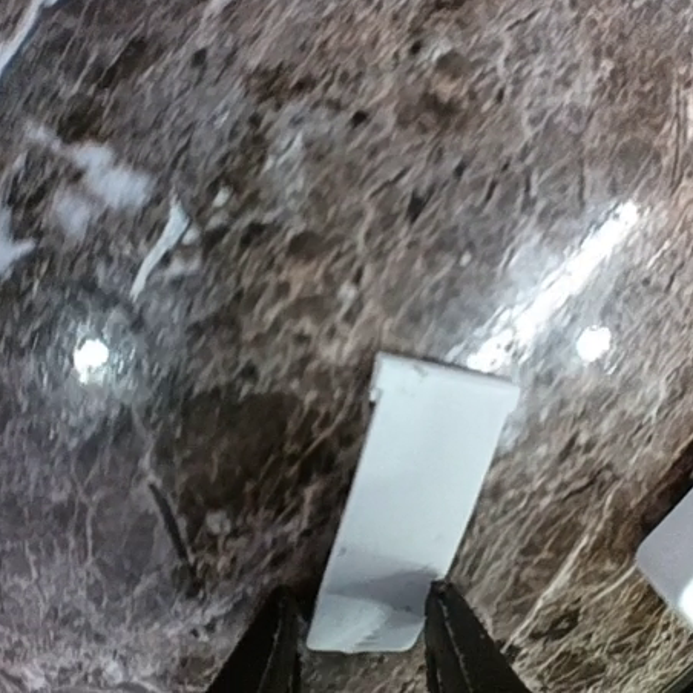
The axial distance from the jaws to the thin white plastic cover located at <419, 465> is 1.1 centimeters.
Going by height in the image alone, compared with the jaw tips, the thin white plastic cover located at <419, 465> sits higher.
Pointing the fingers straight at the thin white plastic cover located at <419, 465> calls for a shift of 0.9 centimeters to the right and 2.8 centimeters up.
